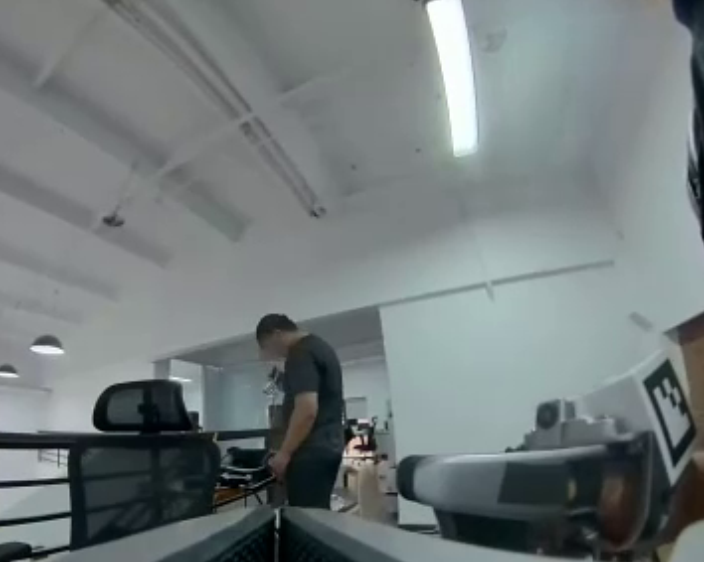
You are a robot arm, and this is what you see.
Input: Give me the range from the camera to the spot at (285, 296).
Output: I'd say 346.6 cm.
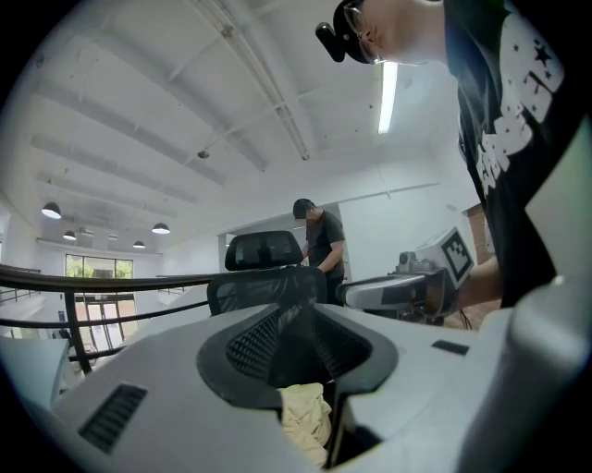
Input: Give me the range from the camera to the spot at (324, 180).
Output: I'd say 299.1 cm.
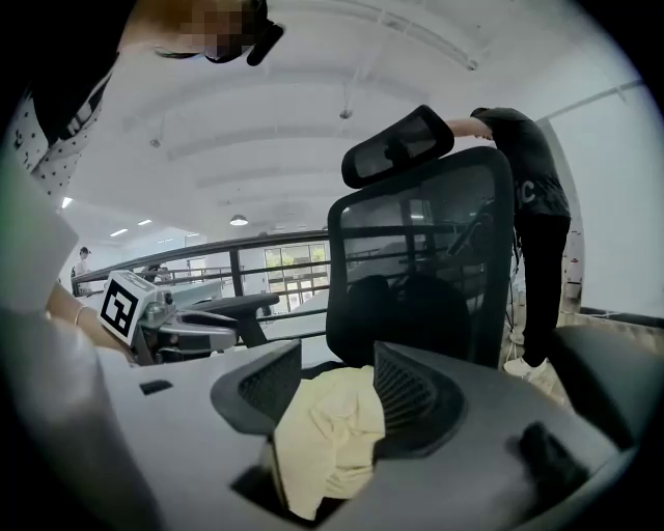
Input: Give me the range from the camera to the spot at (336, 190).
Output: I'd say 564.7 cm.
